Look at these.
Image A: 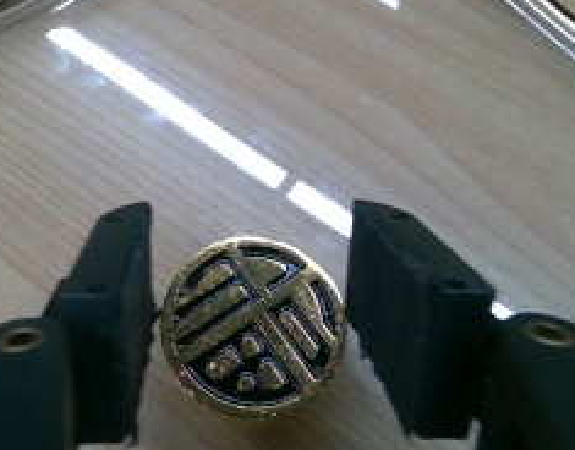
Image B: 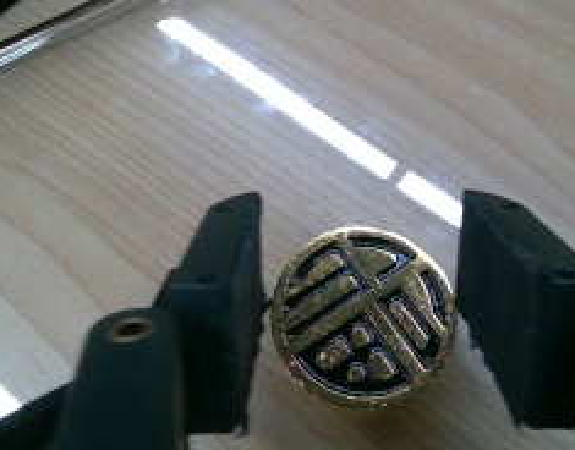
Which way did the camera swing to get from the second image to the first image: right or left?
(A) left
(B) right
(B)
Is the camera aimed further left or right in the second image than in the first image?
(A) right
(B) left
(B)
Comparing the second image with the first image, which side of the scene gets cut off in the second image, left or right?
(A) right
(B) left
(A)
